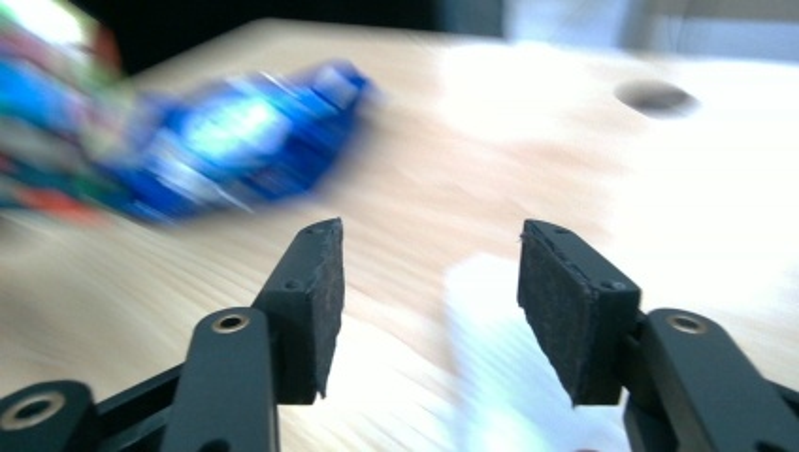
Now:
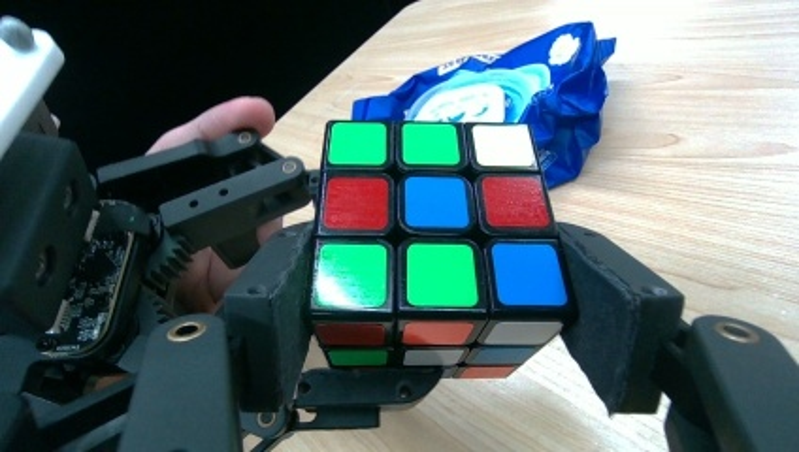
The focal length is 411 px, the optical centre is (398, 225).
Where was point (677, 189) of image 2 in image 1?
[376, 211]
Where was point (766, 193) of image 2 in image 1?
[430, 220]
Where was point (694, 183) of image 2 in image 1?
[389, 208]
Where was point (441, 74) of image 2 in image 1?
[229, 84]
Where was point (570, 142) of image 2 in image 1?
[301, 159]
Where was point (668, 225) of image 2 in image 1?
[355, 239]
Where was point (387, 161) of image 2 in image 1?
out of view
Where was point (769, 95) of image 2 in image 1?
[468, 147]
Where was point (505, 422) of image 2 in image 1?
hidden
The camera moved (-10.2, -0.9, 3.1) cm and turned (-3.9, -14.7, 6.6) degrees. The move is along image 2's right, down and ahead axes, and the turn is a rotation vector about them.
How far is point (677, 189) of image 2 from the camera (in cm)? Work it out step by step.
Match in image 1: (376, 211)
Lens distortion: small
Corrected for the turn = (376, 211) rotated by (3.9, 14.7, -6.6) degrees = (479, 179)
Disparity in x = 479 - 677 = -198 px
Pixels from centre = 479 - 398 = 81 px
Depth = (focal length × move right - pixels from centre × move ahead) / disparity = (411 × (-10.2) - 81 × 3.1) / (-198) = (-4192.2 - 251.1) / (-198) = -4443.3 / (-198) = 22.4 cm
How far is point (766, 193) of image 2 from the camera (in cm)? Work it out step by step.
Match in image 1: (430, 220)
Lens distortion: small
Corrected for the turn = (430, 220) rotated by (3.9, 14.7, -6.6) degrees = (538, 181)
Disparity in x = 538 - 766 = -228 px
Pixels from centre = 538 - 398 = 140 px
Depth = (focal length × move right - pixels from centre × move ahead) / disparity = (411 × (-10.2) - 140 × 3.1) / (-228) = (-4192.2 - 434) / (-228) = -4626.2 / (-228) = 20.3 cm
